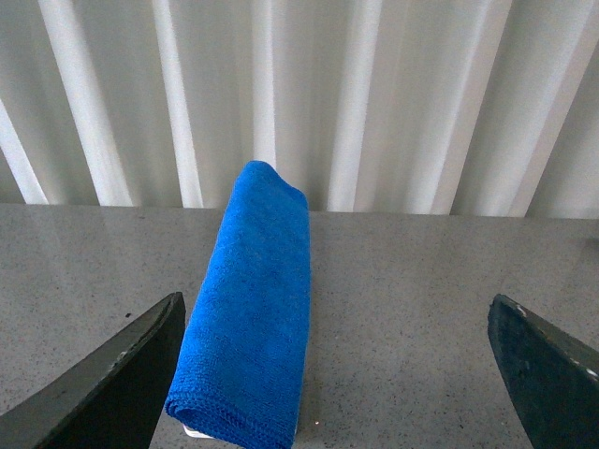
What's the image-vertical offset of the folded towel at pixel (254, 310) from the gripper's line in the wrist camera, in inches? Shift 6 in down to line up.
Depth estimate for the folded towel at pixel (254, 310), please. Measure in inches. Roughly 13 in from the viewpoint.
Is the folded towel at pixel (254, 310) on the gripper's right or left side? Left!
